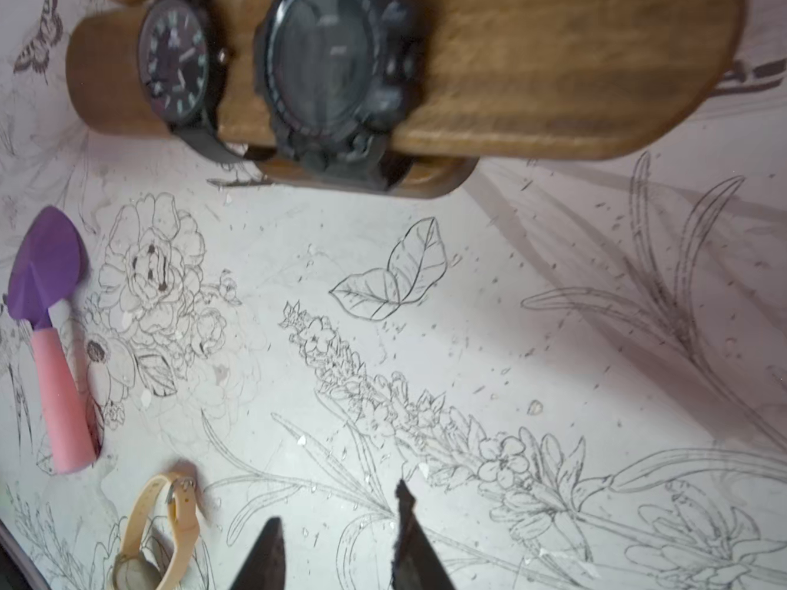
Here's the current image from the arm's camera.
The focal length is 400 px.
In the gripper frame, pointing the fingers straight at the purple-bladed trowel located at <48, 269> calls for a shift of 22.9 cm to the left and 2.1 cm down.
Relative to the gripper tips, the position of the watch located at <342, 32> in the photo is higher.
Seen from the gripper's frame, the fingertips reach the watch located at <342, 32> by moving 0.0 cm to the right, 10.4 cm up and 6.9 cm forward.
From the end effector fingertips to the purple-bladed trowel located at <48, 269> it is 32.4 cm.
